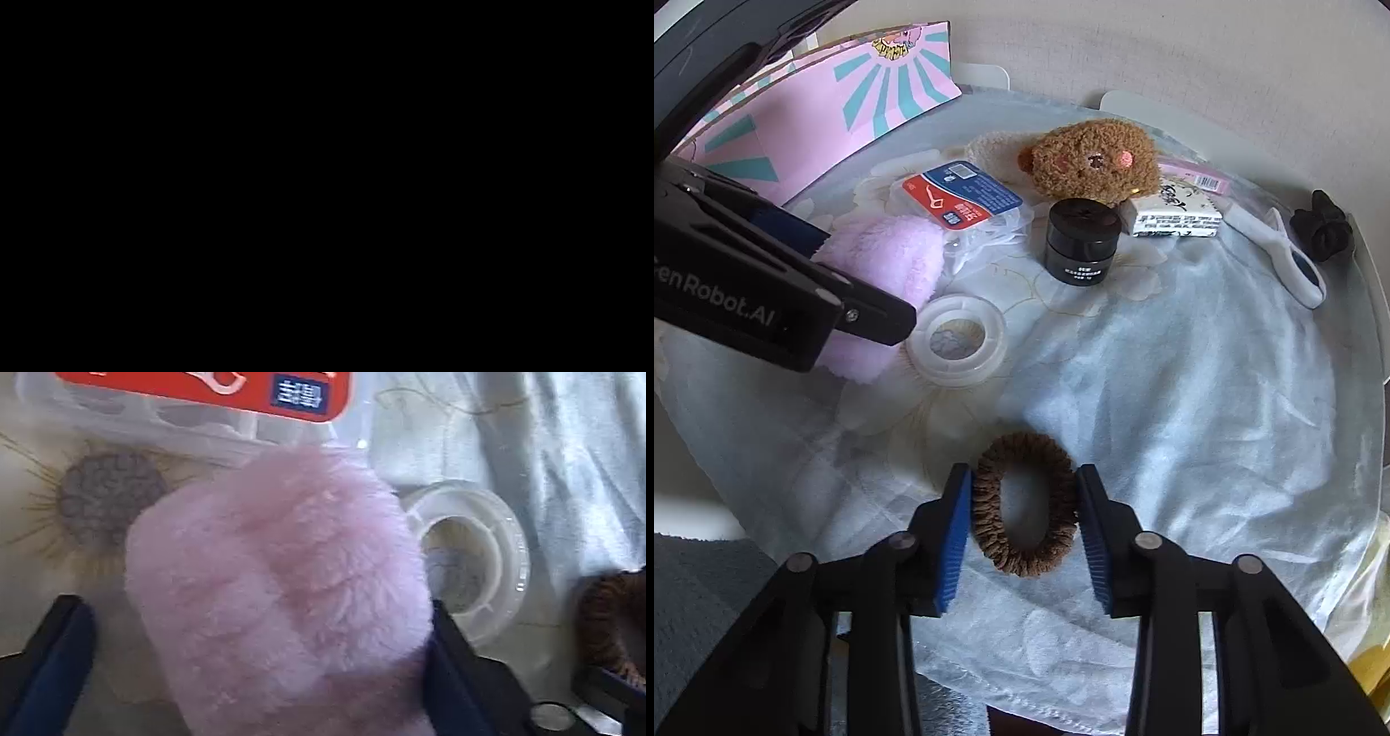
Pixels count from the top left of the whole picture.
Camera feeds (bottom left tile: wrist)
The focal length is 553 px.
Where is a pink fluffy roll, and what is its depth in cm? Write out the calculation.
Location: (283, 626)
Endpoints: (170, 694), (427, 582)
Span in pixels = √((427 − 170)² + (694 − 582)²) = 280 px
Physical span ≈ 5.5 cm
Depth = focal length × physical span ÷ span in pixels = 553 × 5.5 ÷ 280 = 10.9 cm
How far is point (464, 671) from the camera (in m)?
0.087
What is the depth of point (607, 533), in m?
0.146
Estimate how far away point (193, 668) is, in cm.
10.0
